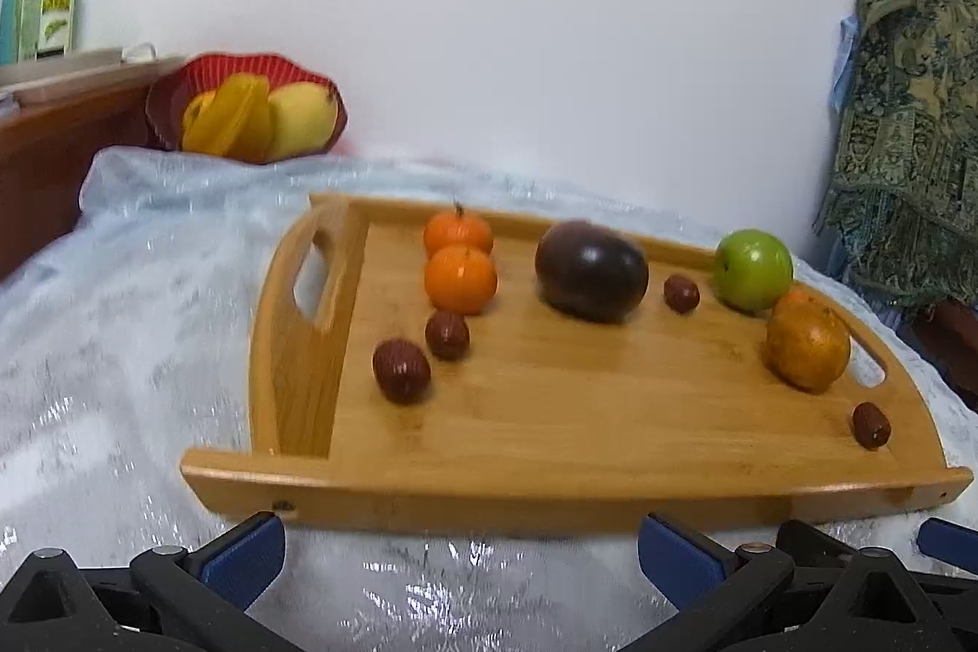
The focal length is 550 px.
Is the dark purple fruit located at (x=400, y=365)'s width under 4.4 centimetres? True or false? True
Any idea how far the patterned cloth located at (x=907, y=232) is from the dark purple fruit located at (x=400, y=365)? 80 centimetres
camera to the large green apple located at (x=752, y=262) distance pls 33 centimetres
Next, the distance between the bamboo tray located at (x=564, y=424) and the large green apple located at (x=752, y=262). 21 centimetres
